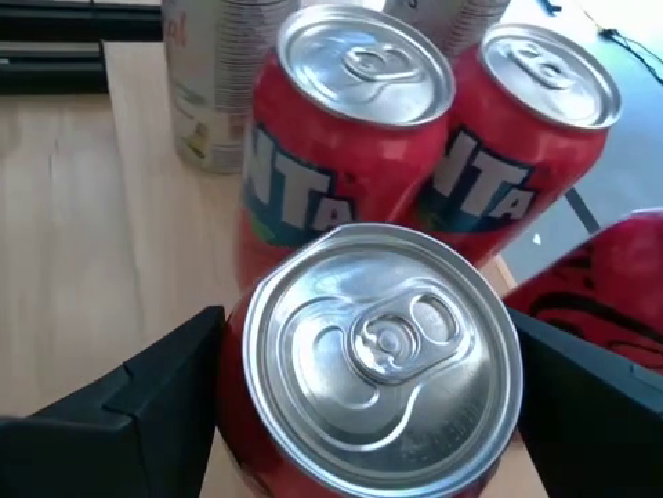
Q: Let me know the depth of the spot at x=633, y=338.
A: ~12.5 cm
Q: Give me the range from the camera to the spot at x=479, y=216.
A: ~17.3 cm
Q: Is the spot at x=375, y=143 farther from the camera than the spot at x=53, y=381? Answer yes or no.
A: No
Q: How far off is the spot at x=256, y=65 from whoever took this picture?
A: ~18.9 cm
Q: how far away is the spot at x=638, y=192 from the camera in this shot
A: ~186.1 cm
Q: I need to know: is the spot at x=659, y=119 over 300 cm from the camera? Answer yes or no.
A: No
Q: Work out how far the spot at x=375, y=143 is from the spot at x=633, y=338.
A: ~9.1 cm
